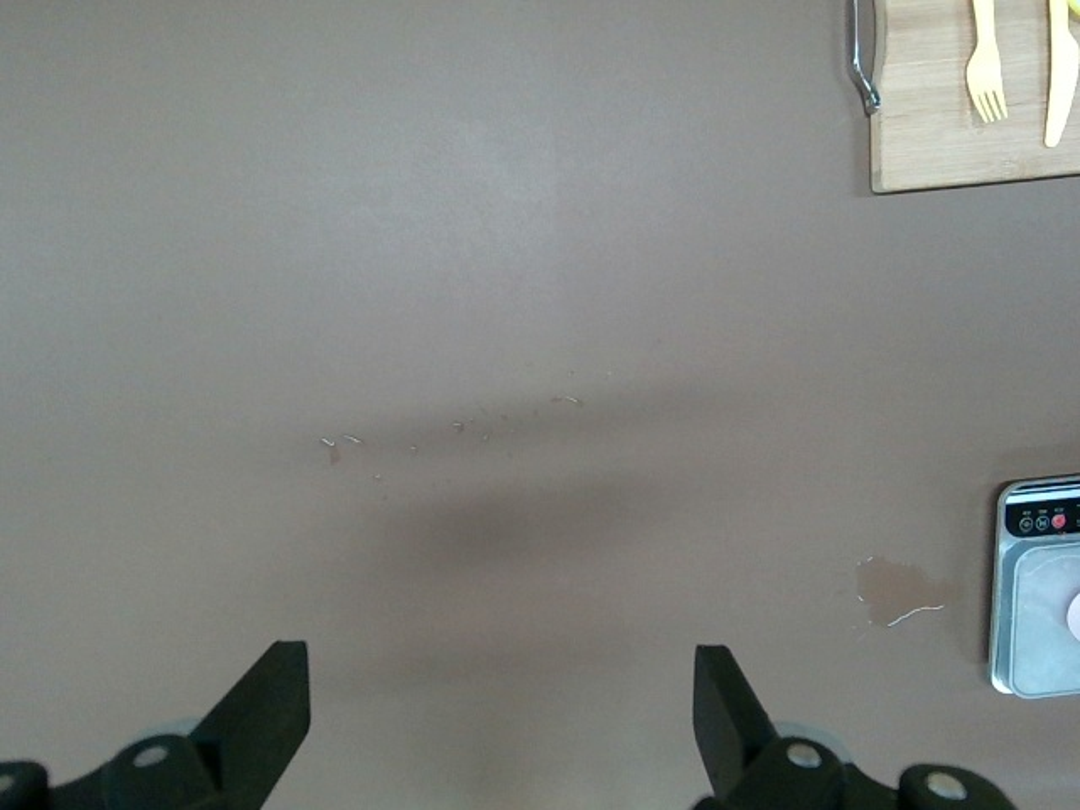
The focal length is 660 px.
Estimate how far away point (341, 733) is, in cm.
58.9
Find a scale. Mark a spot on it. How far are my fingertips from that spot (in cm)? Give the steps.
Where the fingertips would meet: pixel (504, 659), depth ≈ 16.4 cm
Scale: pixel (1036, 586), depth ≈ 56.2 cm
Forward = object depth - fingertip depth = 56.2 - 16.4 = 39.8 cm
Right of the fingertips ≈ 43.7 cm
Down from the fingertips ≈ 8.9 cm
Straight-line distance = √(forward² + right² + down²) = √(39.8² + 43.7² + 8.9²) = 59.8 cm
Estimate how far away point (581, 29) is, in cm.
48.8
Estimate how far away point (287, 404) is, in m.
0.530
